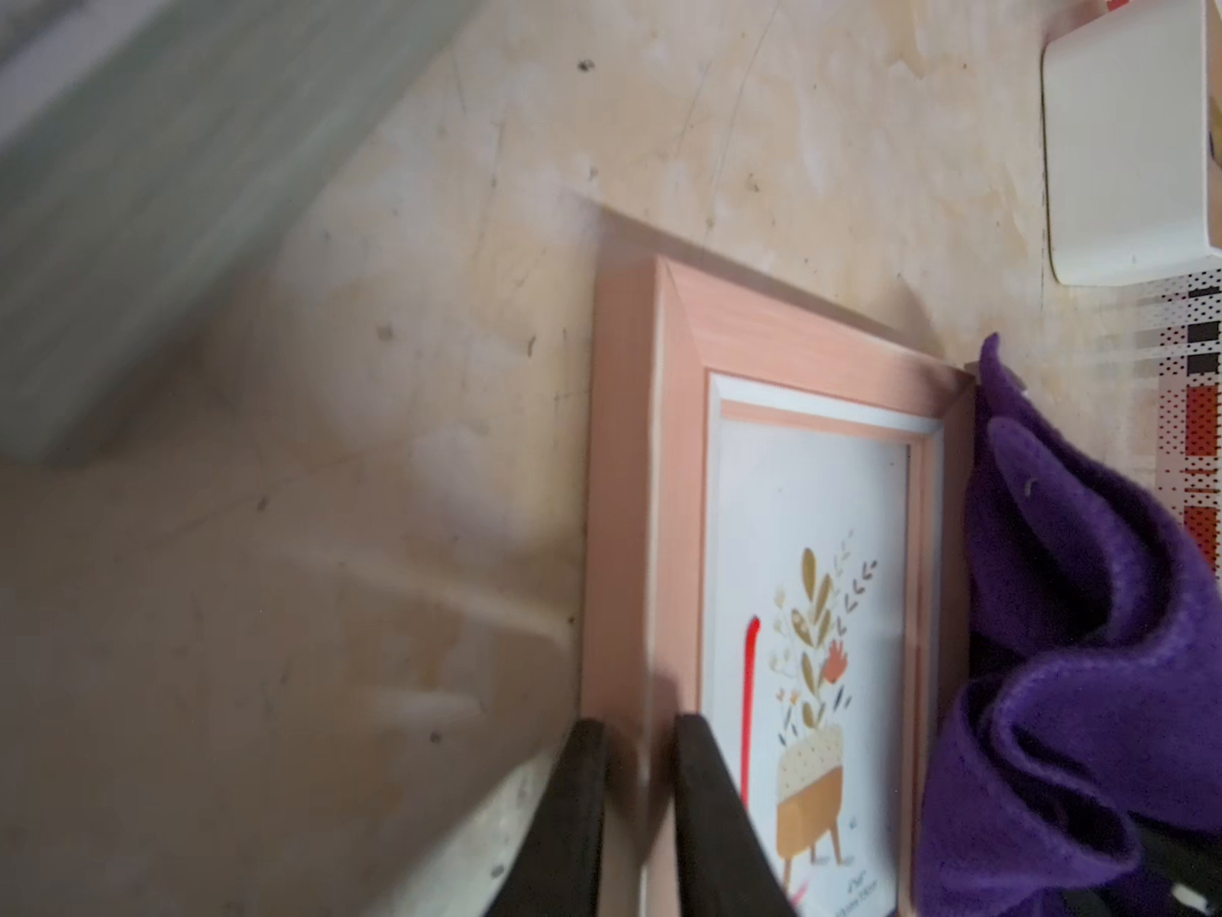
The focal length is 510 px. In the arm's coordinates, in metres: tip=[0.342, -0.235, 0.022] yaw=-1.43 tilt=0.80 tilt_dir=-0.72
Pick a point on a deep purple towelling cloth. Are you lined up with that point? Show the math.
Deep purple towelling cloth: pixel (1108, 727)
Going straight down, the gripper lands at: (629, 743)
Error right in the image ≈ 0.110 m
Error up in the image ≈ -0.013 m (measured in the arm's xy plane; from this camera angle, the point appears above the landing spot)
Image right, in the arm's axes = (cos(yaw), sin(yaw)) = (cos(-1.43), sin(-1.43)) = (0.140, -0.990)
Image up, in the arm's axes = (-sin(yaw), cos(yaw)) = (0.990, 0.140)
Move = error right × image right + error up × image up = 0.110 × (0.140, -0.990) + (-0.013) × (0.990, 0.140) = (0.003, -0.111) m
Goal = tip + move = (0.342, -0.235) + (0.003, -0.111) = (0.345, -0.346) m
Length of the move = √(0.003² + (-0.111)²) = 0.111 m
Lined up (within 0.02 m)? 0.111 ≥ 0.02, so no
